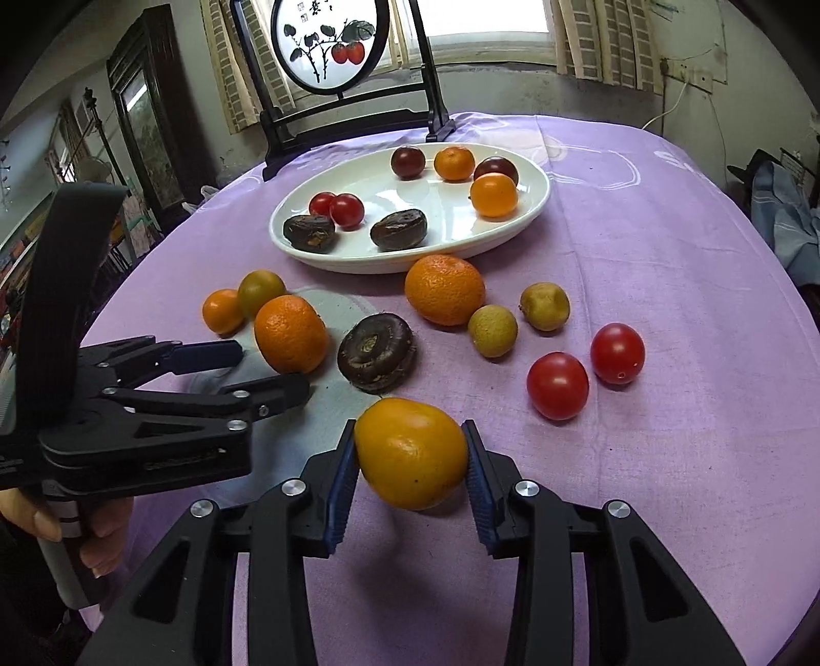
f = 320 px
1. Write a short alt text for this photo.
A black gripper holds a yellow-orange fruit above a purple-covered table, with more small fruits scattered around and on a white plate.
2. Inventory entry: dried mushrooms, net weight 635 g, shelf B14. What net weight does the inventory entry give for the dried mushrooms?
The entry gives a net weight of 635 g.
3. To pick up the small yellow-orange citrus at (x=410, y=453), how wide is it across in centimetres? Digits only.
3.7
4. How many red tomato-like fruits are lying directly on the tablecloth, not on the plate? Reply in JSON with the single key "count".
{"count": 2}
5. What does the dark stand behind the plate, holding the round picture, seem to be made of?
Dark wood, by the look of it
